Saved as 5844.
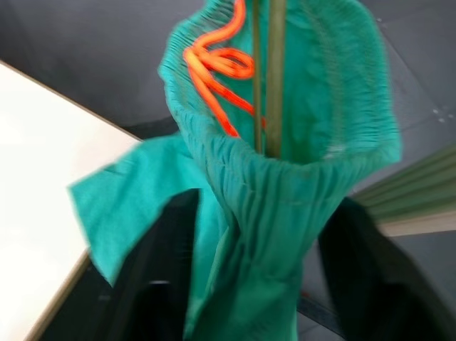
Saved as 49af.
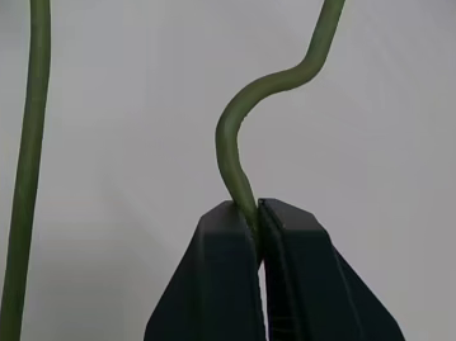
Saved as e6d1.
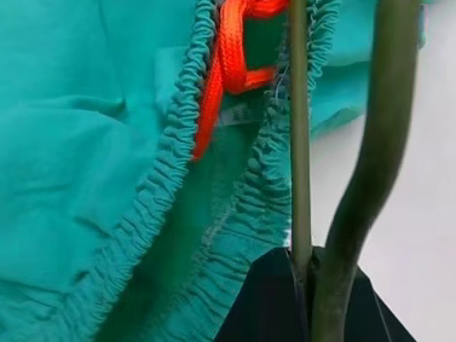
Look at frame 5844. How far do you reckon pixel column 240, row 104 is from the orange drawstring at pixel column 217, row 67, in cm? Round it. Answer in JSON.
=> {"answer_cm": 2}
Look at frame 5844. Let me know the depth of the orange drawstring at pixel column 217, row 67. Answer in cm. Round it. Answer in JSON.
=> {"answer_cm": 12}
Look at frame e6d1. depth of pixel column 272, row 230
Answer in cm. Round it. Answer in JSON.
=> {"answer_cm": 10}
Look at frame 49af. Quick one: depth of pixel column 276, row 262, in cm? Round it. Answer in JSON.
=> {"answer_cm": 8}
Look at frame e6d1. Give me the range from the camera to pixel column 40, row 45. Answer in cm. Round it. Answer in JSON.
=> {"answer_cm": 15}
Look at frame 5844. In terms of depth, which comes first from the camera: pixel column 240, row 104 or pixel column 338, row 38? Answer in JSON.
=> {"answer": "pixel column 338, row 38"}
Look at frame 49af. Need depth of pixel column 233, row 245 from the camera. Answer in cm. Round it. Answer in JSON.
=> {"answer_cm": 8}
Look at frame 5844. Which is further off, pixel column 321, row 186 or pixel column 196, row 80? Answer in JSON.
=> {"answer": "pixel column 196, row 80"}
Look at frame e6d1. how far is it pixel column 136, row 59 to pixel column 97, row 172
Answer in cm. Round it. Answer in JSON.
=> {"answer_cm": 4}
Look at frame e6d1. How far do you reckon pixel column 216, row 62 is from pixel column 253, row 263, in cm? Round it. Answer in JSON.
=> {"answer_cm": 5}
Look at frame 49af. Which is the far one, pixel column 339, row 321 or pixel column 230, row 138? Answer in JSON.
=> {"answer": "pixel column 230, row 138"}
